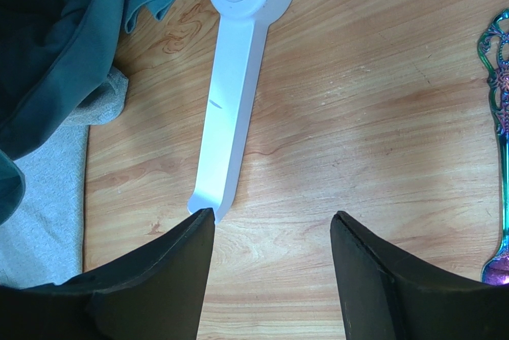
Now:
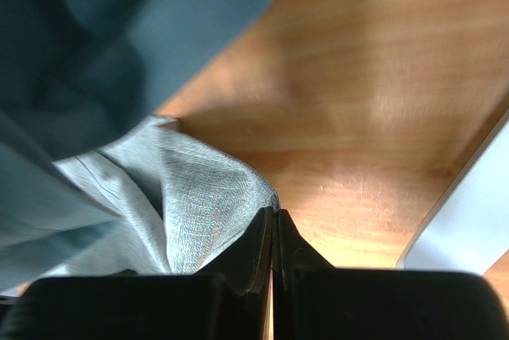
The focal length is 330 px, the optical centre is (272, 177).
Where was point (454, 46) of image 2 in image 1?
[193, 92]
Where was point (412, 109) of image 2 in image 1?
[187, 125]
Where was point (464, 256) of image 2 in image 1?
[212, 192]
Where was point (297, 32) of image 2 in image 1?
[134, 96]
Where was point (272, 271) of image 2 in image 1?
on the gripper
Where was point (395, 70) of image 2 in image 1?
[176, 107]
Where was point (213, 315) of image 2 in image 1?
on the gripper
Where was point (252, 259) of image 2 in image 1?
on the gripper
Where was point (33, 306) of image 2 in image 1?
on the gripper
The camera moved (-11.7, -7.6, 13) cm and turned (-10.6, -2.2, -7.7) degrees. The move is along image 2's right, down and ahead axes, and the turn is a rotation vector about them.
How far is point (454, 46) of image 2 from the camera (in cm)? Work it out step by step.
In image 1: (193, 92)
Lens distortion: small
With the camera's turn undone = (193, 92) rotated by (10.6, 2.2, 7.7) degrees = (218, 14)
Parallax in x = 218 − 454 = -236 px
Pixels from centre = 218 − 272 = -54 px
Depth = (focal length × move right − pixels from centre × move ahead) / parallax = (330 × (-11.7) − (-54) × 13) / (-236) = (-3861 − (-702)) / (-236) = -3159 / (-236) = 13.4 cm
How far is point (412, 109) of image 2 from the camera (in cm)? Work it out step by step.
In image 1: (187, 125)
Lens distortion: small
With the camera's turn undone = (187, 125) rotated by (10.6, 2.2, 7.7) degrees = (209, 50)
Parallax in x = 209 − 412 = -203 px
Pixels from centre = 209 − 272 = -63 px
Depth = (focal length × move right − pixels from centre × move ahead) / parallax = (330 × (-11.7) − (-63) × 13) / (-203) = (-3861 − (-819)) / (-203) = -3042 / (-203) = 15.0 cm
